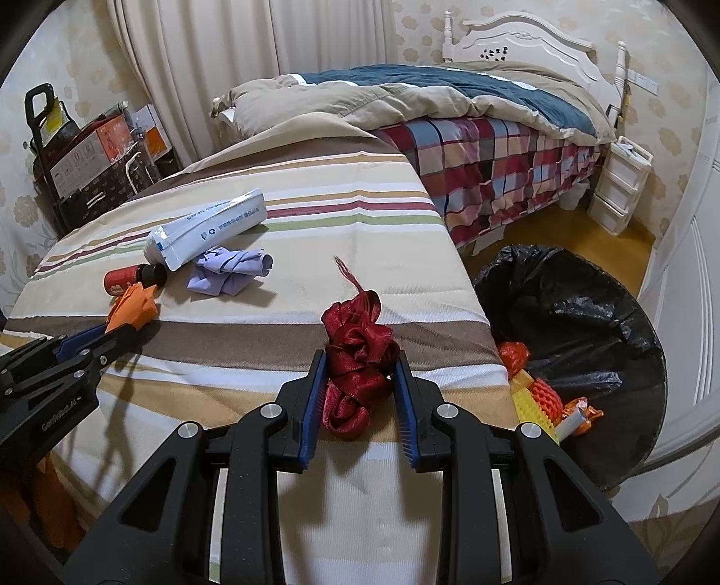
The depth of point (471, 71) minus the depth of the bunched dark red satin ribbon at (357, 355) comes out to 125.4 cm.
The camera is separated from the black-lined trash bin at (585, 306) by 26.2 cm.
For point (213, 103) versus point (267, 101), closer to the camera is point (267, 101).
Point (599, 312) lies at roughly 24.8 cm from the camera.
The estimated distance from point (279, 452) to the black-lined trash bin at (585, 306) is 36.0 cm.
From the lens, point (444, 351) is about 13.5 cm away.
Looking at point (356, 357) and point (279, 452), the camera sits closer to point (279, 452).
